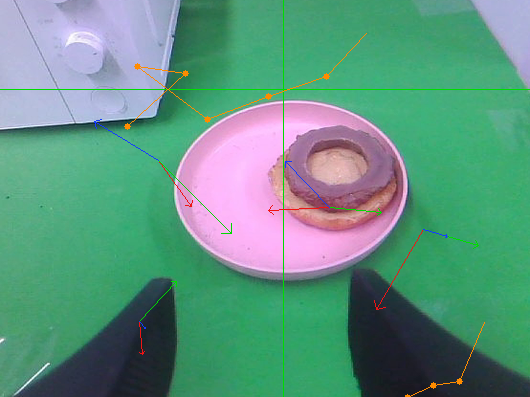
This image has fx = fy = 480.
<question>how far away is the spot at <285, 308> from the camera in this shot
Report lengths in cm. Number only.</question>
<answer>39.9</answer>
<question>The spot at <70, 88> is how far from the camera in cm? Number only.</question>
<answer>48.2</answer>
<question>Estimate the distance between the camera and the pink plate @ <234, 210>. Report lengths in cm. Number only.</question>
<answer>45.3</answer>
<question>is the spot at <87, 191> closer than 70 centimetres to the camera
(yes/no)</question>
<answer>yes</answer>
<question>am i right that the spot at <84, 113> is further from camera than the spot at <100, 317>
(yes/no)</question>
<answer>yes</answer>
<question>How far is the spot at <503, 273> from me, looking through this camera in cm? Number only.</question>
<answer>40.8</answer>
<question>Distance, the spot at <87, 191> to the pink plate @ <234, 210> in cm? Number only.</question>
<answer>16.0</answer>
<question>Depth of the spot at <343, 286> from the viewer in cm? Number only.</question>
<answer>40.8</answer>
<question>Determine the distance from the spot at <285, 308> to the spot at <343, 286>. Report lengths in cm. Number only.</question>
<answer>5.2</answer>
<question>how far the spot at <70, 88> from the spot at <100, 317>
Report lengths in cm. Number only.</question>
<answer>23.4</answer>
